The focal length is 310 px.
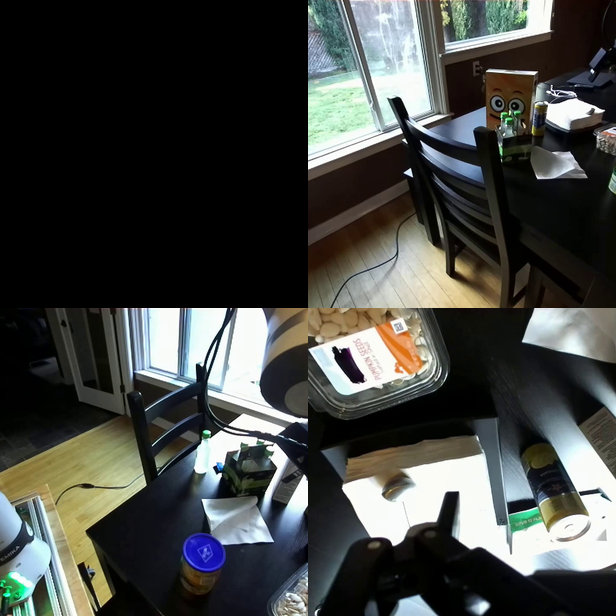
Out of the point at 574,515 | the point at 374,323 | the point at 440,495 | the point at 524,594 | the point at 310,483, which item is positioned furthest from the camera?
the point at 310,483

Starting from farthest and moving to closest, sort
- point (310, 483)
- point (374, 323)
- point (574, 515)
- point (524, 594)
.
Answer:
point (310, 483)
point (574, 515)
point (374, 323)
point (524, 594)

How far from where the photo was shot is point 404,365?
0.303 meters

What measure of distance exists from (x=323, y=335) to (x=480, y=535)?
29.9cm

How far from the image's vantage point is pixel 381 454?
1.299 feet

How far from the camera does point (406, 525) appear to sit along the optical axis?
0.412 m

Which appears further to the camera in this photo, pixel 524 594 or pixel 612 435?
pixel 612 435

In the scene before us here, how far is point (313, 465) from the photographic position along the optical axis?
45.2cm

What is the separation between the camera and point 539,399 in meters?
0.417

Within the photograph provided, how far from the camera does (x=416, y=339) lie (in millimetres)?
291

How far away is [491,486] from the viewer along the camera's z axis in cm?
45.0

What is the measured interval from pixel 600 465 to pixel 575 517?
18.6 cm

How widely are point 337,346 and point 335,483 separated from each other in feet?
0.793

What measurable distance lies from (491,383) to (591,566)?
54.4 centimetres

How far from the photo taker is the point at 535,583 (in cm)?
8.0

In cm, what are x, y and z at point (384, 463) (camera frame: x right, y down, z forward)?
(-9.0, 0.2, 37.8)

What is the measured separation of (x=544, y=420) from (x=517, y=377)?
0.266 feet

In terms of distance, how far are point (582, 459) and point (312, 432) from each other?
39.4 centimetres

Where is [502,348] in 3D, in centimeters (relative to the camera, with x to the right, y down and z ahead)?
(4.8, -13.4, 36.8)

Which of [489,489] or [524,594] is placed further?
[489,489]

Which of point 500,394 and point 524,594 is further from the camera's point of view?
point 500,394

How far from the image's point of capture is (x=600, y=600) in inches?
3.25

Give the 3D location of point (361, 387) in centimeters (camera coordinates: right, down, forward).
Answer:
(-9.7, -7.2, 31.4)
